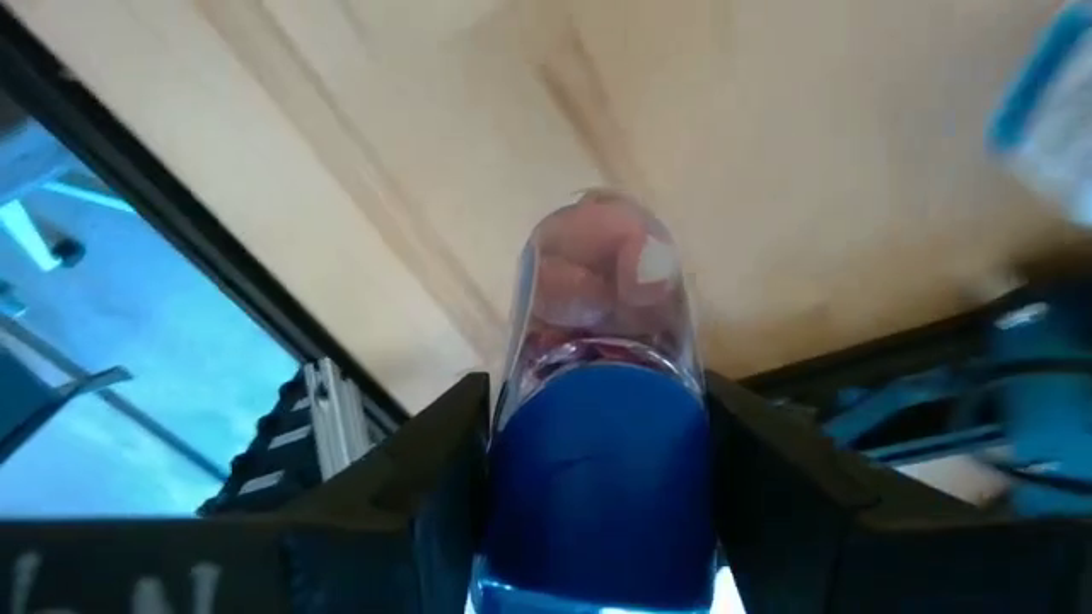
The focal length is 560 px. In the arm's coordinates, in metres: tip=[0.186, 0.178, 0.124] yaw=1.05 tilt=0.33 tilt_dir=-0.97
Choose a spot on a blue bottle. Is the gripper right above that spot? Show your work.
Blue bottle: pixel (596, 401)
Going straight down, the gripper lands at: (621, 158)
Gap right in the image ≈ 0.001 m
Gap up in the image ≈ 0.021 m (as if seen from straight overhead; perspective puts the point's pixel below the landing spot)
Image right, in the arm's axes = (cos(yaw), sin(yaw)) = (cos(1.05), sin(1.05)) = (0.498, 0.867)
Image up, in the arm's axes = (-sin(yaw), cos(yaw)) = (-0.867, 0.498)
Move = gap right × image right + gap up × image up = 0.001 × (0.498, 0.867) + 0.021 × (-0.867, 0.498) = (-0.018, 0.011) m
Target = tip + move = (0.186, 0.178) + (-0.018, 0.011) = (0.168, 0.189) m
Length of the move = √((-0.018)² + 0.011²) = 0.021 m
Lined up (within 0.02 m)? 0.021 ≥ 0.02, so no
